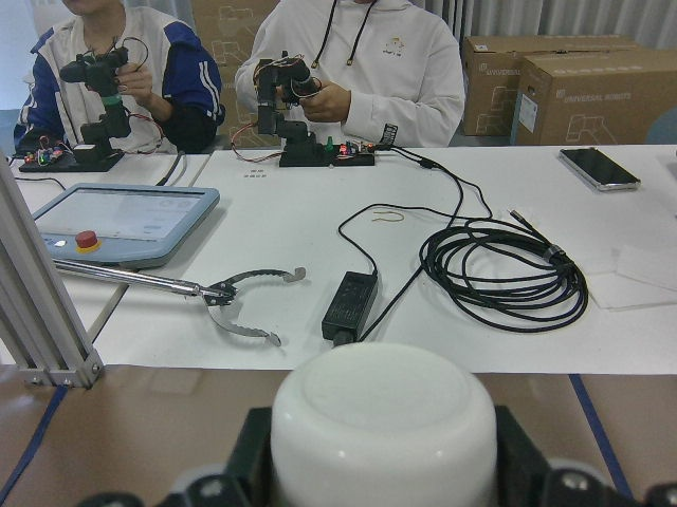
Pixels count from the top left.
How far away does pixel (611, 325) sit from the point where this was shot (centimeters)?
Approx. 60.7 centimeters.
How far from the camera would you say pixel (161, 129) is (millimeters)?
Approx. 1241 millimeters.
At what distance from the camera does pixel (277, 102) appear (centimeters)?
Approx. 106.7 centimeters.
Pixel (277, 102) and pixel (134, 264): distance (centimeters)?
Approx. 51.7 centimeters.
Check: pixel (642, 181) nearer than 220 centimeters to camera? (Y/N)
Y.
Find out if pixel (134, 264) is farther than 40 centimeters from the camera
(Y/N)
Y.
